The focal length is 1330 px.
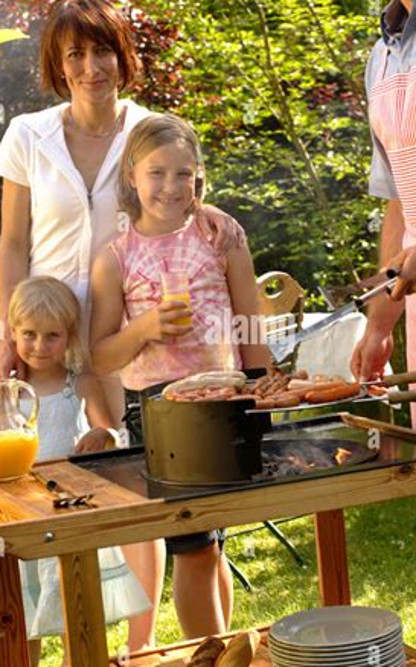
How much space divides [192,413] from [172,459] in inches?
5.3

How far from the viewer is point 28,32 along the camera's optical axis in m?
8.07

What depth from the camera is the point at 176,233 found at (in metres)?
3.66

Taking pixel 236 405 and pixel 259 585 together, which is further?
pixel 259 585

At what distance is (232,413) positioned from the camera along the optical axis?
2.66 m

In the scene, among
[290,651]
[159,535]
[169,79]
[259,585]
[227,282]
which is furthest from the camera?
[169,79]

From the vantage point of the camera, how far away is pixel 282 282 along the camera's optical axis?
5.75m

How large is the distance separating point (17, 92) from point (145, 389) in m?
5.01

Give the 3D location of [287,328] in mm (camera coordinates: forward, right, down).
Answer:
(5191, 310, -21)

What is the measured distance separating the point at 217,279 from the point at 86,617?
128cm

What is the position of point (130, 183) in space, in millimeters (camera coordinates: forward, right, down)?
(3668, -213, -412)

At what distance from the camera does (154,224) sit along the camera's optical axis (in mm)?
3667

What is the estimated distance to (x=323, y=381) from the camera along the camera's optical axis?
2812mm

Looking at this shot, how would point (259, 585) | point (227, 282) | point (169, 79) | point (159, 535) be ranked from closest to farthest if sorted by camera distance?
point (159, 535), point (227, 282), point (259, 585), point (169, 79)

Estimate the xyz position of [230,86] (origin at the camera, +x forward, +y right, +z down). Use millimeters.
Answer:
(8264, 143, -1534)

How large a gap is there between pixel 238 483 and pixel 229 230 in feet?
3.73

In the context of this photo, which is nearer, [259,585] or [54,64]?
[54,64]

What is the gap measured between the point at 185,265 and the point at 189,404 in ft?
3.34

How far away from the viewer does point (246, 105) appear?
7.87 metres

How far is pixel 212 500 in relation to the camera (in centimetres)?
266

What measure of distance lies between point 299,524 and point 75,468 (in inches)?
130

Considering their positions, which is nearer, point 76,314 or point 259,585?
point 76,314

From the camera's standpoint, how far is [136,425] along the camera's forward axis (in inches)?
146
